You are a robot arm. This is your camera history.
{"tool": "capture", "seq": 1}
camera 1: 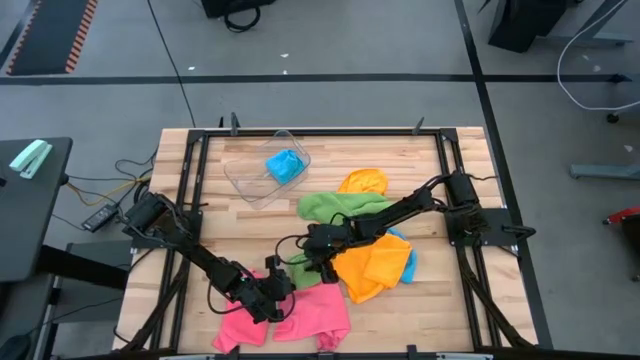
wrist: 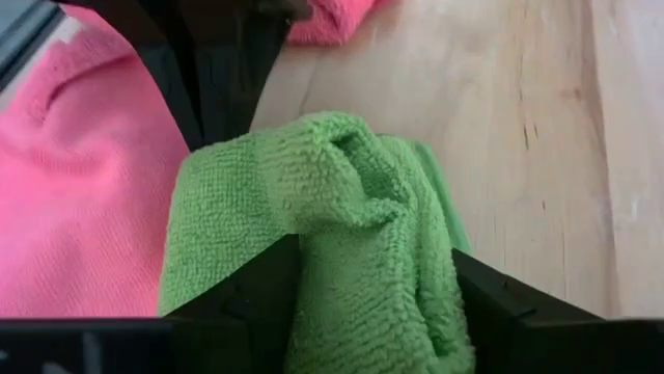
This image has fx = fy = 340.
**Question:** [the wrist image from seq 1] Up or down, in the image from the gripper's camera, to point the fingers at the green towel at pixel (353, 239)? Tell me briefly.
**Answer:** Up in the wrist-cam view.

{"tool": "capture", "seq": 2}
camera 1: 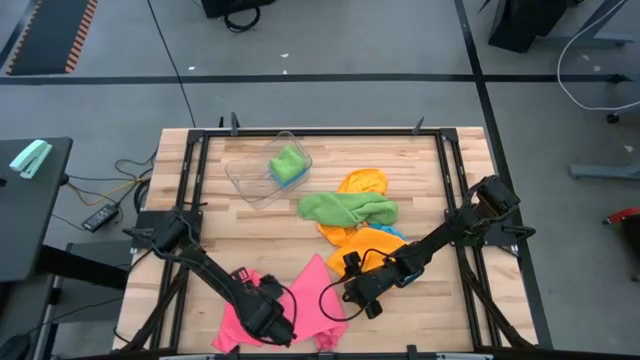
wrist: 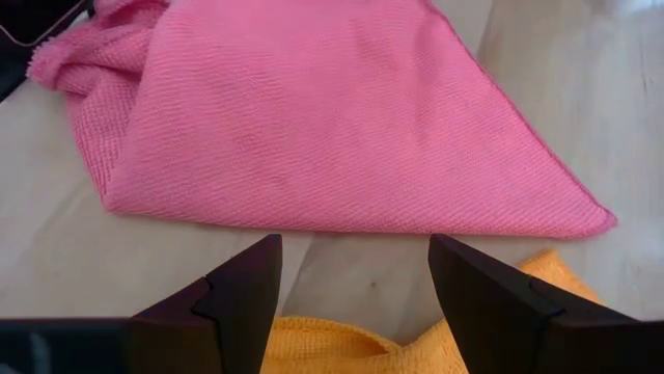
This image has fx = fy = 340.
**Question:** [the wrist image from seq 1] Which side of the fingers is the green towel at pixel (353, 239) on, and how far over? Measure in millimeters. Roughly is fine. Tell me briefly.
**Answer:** Probably 4 millimeters left.

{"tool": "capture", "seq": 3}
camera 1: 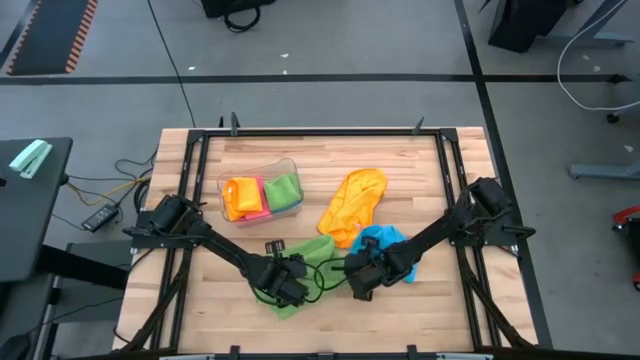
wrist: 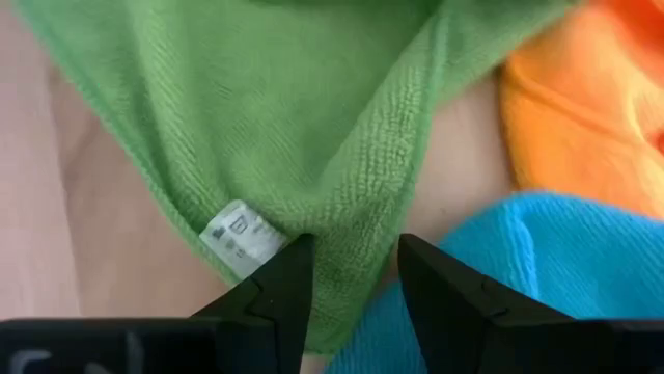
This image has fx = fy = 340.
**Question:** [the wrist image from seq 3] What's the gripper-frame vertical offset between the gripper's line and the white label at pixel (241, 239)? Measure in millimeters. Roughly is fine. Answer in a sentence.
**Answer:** Jog 6 millimeters up.

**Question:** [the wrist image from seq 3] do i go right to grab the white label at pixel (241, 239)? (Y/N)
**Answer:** N

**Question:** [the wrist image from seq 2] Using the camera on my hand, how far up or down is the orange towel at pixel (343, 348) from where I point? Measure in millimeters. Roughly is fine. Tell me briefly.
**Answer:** 42 millimeters down relative to the gripper axis.

